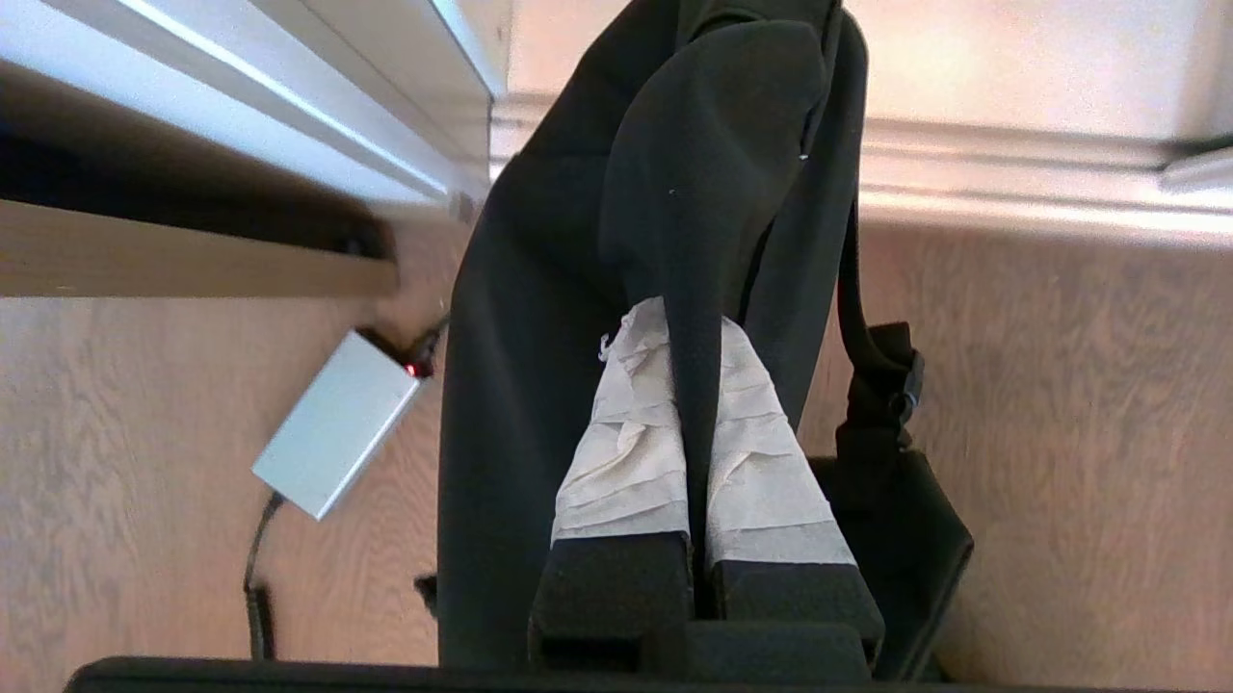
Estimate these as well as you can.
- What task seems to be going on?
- The gripper seems to be grasping or lifting a black fabric item, possibly a bag.
- I need the length of the silver power brick at pixel column 332, row 423.
- approx. 21.1 cm
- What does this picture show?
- A gripper with pale tape wrapped around its two fingers is pinching black fabric with a strap and buckle above a wood-look floor.
- What's the grasp width for the silver power brick at pixel column 332, row 423?
- approx. 10.7 cm
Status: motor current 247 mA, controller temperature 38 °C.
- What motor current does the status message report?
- 247 mA
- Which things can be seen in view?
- A black fabric item with a strap and buckle, two taped gripper fingers, a silver box with cables, a wood-look floor and white panels or trim.
